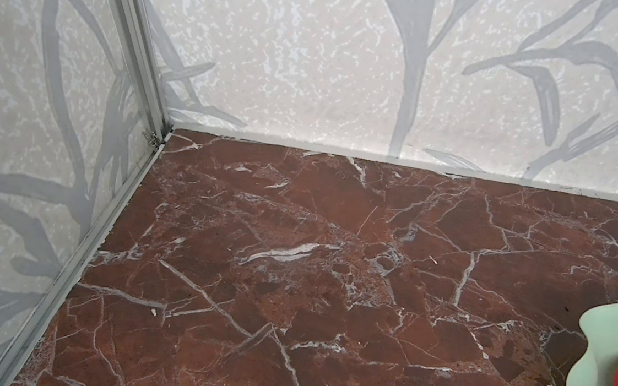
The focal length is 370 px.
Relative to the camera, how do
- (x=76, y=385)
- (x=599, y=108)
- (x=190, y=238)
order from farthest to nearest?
(x=599, y=108), (x=190, y=238), (x=76, y=385)

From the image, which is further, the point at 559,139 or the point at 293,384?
the point at 559,139

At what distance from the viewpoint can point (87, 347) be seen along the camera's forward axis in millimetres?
345

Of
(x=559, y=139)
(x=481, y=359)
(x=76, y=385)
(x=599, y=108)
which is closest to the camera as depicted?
(x=76, y=385)

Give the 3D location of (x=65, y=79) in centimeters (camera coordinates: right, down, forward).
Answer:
(-28.7, -12.3, 42.8)

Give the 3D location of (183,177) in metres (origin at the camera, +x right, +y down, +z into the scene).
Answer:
(-0.177, -0.020, 0.514)

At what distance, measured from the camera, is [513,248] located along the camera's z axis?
18.69 inches

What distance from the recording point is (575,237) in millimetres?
496

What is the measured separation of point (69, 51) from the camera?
427 mm

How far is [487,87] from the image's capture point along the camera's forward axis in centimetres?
51.7

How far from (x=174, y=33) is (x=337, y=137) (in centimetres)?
27.6

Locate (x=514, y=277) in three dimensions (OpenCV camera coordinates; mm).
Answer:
(240, 94, 445)

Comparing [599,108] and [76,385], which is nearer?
[76,385]

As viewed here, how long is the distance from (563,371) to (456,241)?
0.538ft

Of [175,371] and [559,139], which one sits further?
[559,139]

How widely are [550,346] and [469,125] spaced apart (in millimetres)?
291

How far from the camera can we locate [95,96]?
1.579 ft

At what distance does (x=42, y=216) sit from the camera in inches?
16.31

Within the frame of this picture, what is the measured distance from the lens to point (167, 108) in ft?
2.004

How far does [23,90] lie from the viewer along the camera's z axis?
0.373m

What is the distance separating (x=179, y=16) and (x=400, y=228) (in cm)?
40.0

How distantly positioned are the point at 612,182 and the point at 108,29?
0.743m

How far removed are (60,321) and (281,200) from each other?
28.0cm
